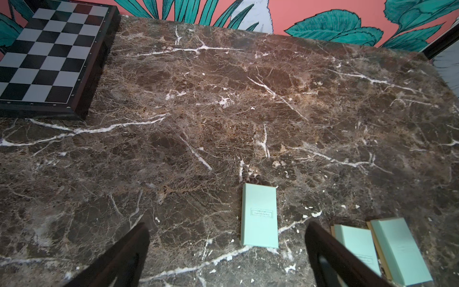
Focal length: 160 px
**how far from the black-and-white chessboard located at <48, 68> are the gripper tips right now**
approx 16.1 inches

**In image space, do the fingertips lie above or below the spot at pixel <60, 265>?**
above

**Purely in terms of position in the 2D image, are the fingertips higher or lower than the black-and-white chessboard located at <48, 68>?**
lower

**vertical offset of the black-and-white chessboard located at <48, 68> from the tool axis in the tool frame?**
2.5 inches up

